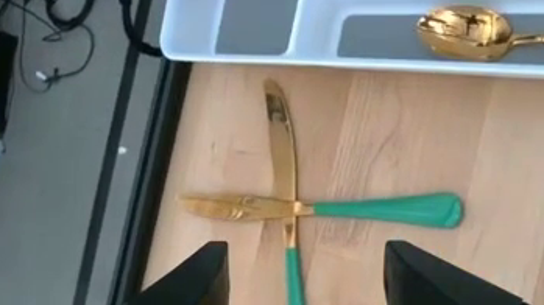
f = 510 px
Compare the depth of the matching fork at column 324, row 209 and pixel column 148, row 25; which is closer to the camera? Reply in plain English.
The matching fork at column 324, row 209, by the look of it.
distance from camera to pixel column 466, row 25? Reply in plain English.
It's 310 millimeters away.
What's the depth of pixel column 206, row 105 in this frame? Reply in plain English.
441 millimeters.
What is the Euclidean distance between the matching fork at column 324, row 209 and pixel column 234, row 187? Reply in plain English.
87 millimeters
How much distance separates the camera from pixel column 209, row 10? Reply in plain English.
Estimated at 444 millimeters.
